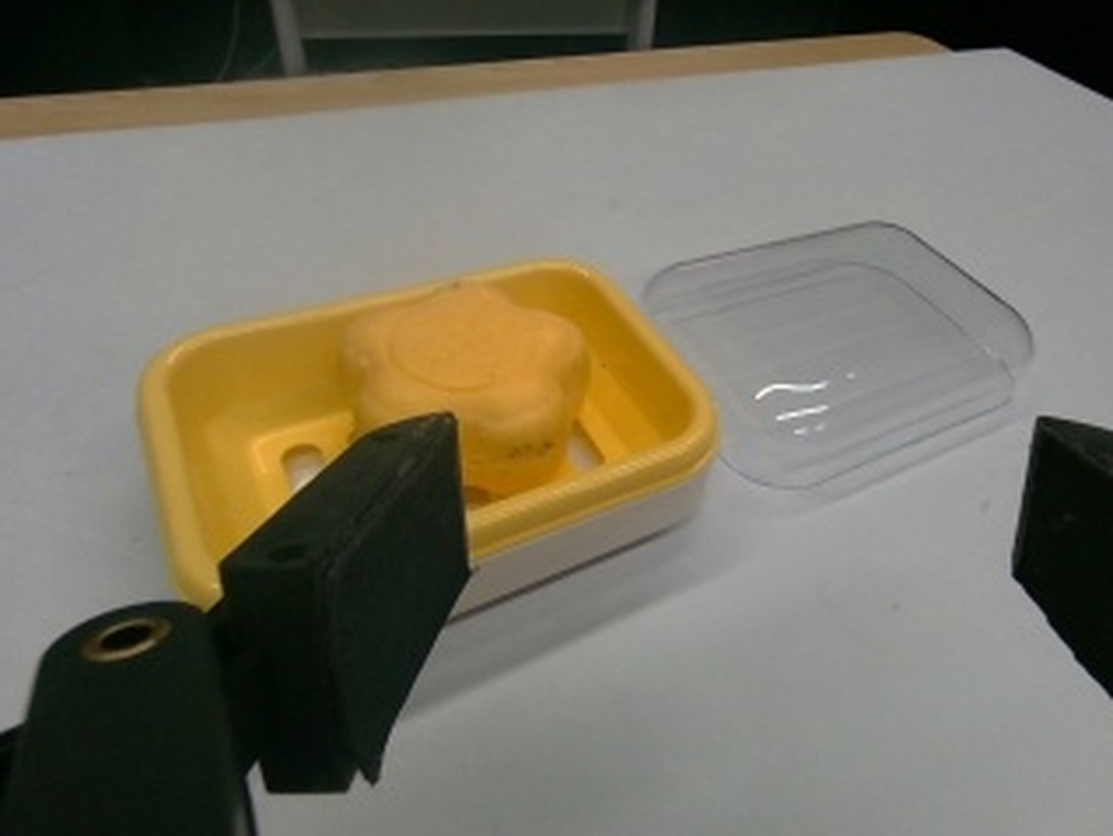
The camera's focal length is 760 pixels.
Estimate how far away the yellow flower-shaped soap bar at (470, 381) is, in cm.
19.5
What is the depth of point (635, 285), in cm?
29.9
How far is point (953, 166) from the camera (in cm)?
42.0
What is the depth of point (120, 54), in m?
1.47
